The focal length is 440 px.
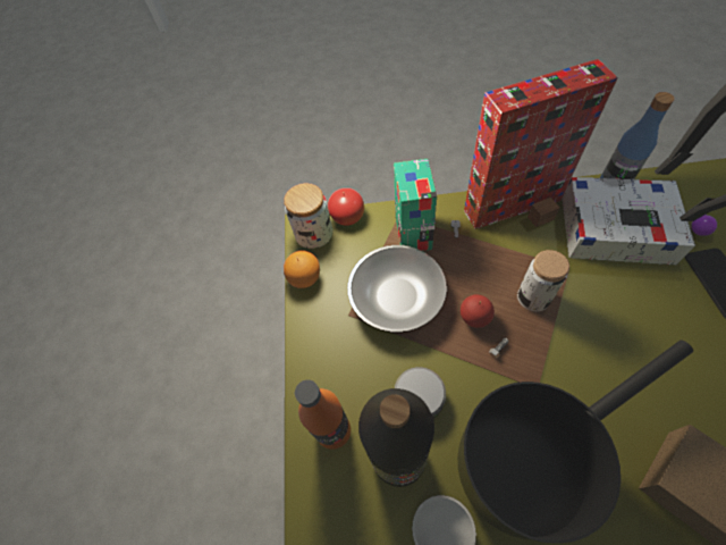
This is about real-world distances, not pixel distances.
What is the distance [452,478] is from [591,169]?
5.440ft

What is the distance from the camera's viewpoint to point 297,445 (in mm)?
725

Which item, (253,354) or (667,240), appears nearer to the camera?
(667,240)

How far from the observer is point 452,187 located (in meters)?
1.897

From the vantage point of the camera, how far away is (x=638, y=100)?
207.6 cm

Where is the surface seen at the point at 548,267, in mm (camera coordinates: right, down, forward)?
(303, -8, 714)

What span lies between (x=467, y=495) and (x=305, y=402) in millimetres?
311

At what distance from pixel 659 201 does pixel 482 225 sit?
0.329 metres

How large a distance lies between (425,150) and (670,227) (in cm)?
134.2

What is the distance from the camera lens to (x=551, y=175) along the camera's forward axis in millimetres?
845

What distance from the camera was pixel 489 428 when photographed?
2.327 ft

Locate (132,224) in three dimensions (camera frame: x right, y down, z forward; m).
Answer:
(-1.028, -0.215, 1.943)

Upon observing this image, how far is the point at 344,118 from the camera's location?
2184 millimetres

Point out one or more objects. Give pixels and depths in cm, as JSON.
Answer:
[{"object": "block", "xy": [543, 212], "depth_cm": 87.5}, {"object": "box", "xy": [625, 220], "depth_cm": 82.0}, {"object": "jar", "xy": [543, 281], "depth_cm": 72.0}]

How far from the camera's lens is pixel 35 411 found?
153.4 centimetres

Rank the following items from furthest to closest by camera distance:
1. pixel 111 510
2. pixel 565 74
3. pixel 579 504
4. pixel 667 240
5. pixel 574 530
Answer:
pixel 111 510 → pixel 667 240 → pixel 565 74 → pixel 579 504 → pixel 574 530

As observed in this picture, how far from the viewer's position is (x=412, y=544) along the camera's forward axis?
25.21 inches

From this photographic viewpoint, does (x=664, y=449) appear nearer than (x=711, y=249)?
Yes
